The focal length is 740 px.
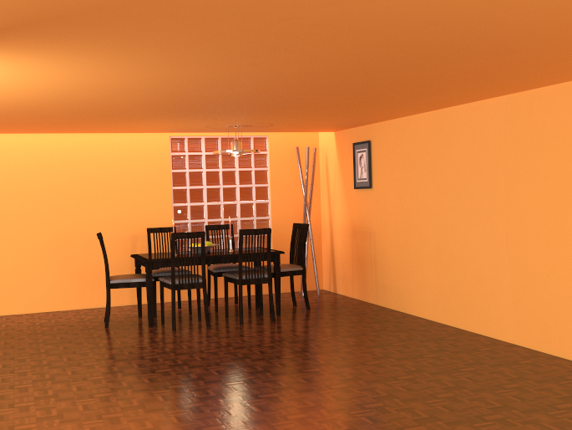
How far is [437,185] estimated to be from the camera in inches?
236

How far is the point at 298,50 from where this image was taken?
10.6 ft

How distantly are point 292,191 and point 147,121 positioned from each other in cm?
244

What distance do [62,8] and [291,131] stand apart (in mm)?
5269

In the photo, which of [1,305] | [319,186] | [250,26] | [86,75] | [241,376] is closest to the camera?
[250,26]

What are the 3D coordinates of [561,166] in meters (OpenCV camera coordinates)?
(1.71, -0.30, 4.63)

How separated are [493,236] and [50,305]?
4346mm

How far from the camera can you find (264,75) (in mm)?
3898

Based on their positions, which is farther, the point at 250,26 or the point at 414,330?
the point at 414,330

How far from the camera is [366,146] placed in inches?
279

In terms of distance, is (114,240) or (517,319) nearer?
(517,319)

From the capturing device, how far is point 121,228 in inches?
295

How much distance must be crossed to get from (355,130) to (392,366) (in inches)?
129

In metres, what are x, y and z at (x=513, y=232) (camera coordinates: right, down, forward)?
(1.56, 0.12, 5.09)

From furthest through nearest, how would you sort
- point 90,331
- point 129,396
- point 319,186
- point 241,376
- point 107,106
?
point 319,186
point 90,331
point 107,106
point 241,376
point 129,396

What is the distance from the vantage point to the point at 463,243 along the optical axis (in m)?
5.66

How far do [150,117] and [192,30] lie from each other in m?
3.07

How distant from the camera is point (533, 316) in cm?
494

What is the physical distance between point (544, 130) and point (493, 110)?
22.5 inches

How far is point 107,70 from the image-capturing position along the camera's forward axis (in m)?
3.57

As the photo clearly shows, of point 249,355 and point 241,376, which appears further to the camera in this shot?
point 249,355

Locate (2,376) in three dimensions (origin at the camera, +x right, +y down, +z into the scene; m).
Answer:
(-1.79, 1.02, 4.63)

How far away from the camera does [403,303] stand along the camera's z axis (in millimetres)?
6575
